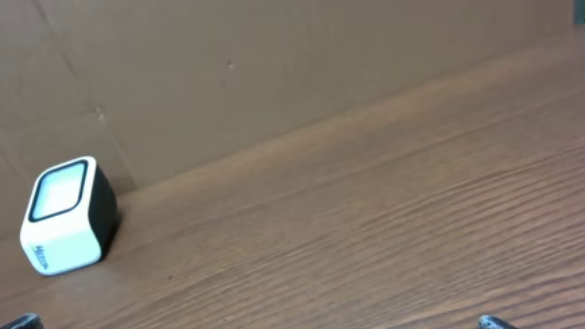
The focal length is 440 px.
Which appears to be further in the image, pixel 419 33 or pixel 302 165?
pixel 419 33

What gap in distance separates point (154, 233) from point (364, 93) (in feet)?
1.150

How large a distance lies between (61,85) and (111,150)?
0.109 metres

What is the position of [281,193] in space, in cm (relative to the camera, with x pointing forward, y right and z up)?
(50.2, -1.4, -3.3)

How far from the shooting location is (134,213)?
571 mm

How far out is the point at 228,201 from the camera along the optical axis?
0.522 m

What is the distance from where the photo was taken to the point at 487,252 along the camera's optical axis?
0.339 metres

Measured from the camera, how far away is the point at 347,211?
1.432 ft

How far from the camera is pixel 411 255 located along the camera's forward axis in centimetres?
35.8

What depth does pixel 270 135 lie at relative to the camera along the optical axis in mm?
643

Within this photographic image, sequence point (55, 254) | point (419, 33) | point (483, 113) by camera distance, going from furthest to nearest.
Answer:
point (419, 33)
point (483, 113)
point (55, 254)

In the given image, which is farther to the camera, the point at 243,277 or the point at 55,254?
the point at 55,254

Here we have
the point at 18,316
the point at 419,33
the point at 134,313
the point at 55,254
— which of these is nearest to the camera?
the point at 134,313

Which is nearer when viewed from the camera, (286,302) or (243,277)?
(286,302)

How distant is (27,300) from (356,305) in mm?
377

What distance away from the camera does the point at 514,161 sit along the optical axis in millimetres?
428

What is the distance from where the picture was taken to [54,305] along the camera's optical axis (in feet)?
1.443

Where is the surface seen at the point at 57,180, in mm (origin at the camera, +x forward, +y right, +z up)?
(521, -293, -19)

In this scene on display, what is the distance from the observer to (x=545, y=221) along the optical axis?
35.0 centimetres

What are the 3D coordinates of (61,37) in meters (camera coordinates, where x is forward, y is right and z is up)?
(0.539, -0.296, 0.163)

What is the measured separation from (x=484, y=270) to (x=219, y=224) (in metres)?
0.271

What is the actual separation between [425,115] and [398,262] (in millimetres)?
260

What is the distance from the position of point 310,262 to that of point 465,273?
0.410ft
